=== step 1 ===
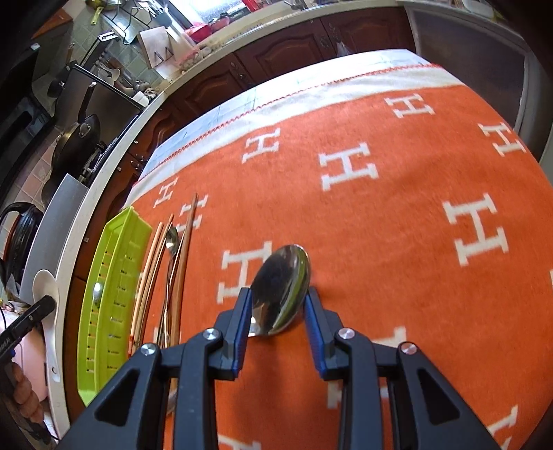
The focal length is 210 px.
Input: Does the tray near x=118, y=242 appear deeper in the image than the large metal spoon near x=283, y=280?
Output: Yes.
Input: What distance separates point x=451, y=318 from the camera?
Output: 8.1 cm.
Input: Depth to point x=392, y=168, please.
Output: 13.8 cm.
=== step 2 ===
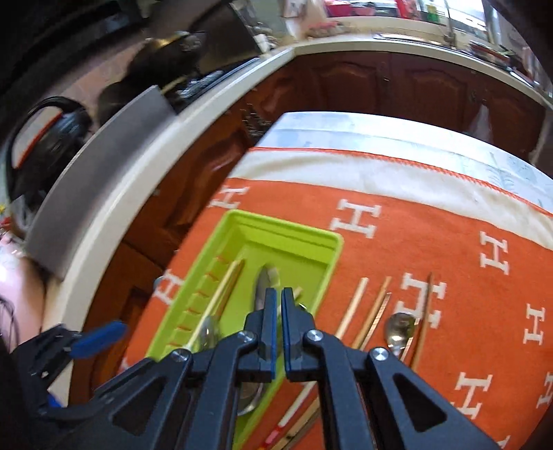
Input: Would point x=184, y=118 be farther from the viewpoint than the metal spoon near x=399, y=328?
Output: Yes.
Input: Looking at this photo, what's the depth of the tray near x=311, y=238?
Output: 17.6 cm.
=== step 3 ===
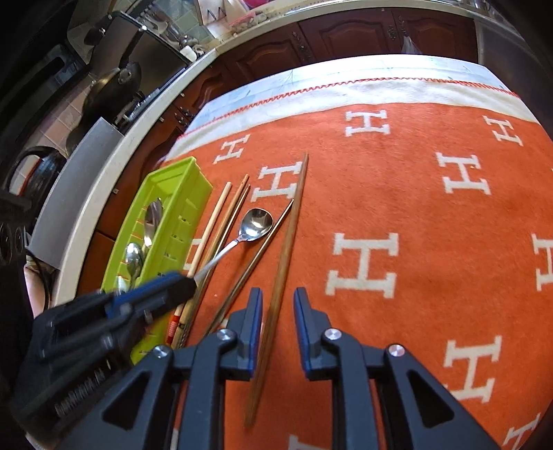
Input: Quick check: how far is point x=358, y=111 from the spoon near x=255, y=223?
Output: 16.7 cm.
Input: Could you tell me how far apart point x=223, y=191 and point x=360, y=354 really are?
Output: 20.1 cm.
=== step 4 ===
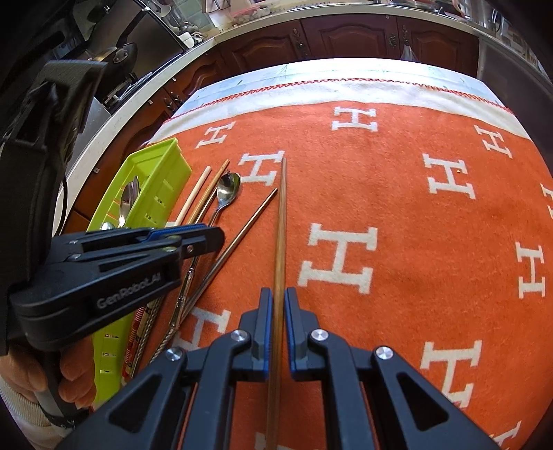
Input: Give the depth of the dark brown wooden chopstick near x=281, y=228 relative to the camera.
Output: 14.9 cm.
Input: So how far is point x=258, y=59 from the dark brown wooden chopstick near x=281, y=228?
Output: 87.6 cm.
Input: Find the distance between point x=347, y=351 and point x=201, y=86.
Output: 81.1 cm.
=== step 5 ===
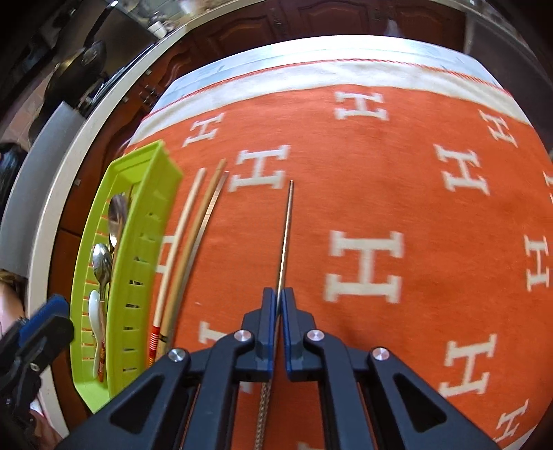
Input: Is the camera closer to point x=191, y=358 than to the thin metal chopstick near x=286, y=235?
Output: Yes.
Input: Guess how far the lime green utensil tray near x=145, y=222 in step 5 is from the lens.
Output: 15.5 cm.
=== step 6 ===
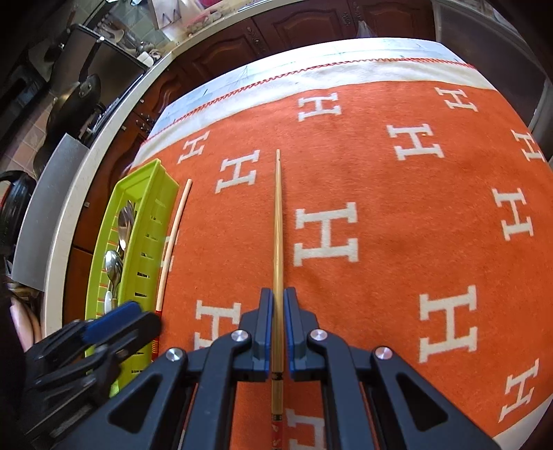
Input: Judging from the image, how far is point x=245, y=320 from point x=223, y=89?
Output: 38.8 cm.
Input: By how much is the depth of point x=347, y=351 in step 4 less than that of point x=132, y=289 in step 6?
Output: 9.6 cm.
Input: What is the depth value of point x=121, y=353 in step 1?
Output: 17.4 cm.
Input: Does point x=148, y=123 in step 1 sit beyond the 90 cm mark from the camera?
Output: No.
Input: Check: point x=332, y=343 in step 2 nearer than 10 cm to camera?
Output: Yes.
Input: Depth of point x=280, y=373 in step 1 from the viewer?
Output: 11.2 cm.
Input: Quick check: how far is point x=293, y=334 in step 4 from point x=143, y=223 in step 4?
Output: 16.8 cm.
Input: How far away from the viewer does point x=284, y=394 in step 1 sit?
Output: 10.4 cm.
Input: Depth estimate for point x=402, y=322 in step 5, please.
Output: 10.3 cm.
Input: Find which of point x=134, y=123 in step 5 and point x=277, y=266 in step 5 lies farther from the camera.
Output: Point x=134, y=123 in step 5.
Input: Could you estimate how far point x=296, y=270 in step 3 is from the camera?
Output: 15.1 cm.
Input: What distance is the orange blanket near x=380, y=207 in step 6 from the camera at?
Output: 13.8 cm.
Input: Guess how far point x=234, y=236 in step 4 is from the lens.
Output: 16.3 cm.
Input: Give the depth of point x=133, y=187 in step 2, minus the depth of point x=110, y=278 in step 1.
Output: 5.1 cm.
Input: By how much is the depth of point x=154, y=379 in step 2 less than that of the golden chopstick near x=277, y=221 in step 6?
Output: 10.3 cm.
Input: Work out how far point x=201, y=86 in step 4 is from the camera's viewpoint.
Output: 56.2 cm.
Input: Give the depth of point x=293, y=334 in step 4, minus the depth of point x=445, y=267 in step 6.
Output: -2.6 cm.
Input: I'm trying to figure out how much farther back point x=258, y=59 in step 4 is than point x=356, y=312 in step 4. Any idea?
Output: 51.9 cm.
